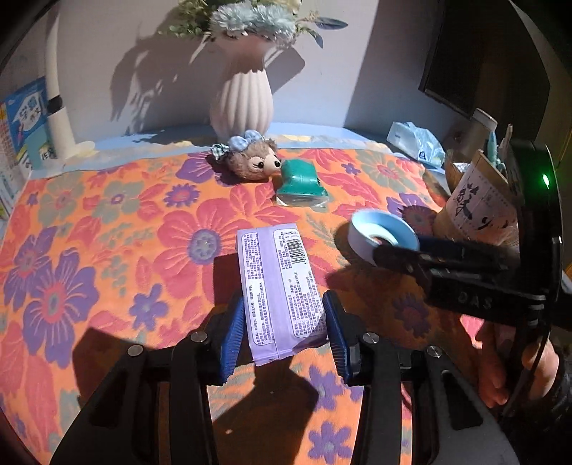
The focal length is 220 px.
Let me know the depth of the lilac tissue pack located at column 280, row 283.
~11.7 cm
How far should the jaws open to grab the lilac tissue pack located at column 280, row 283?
~3.9 cm
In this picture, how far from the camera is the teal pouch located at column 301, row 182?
~21.9 cm
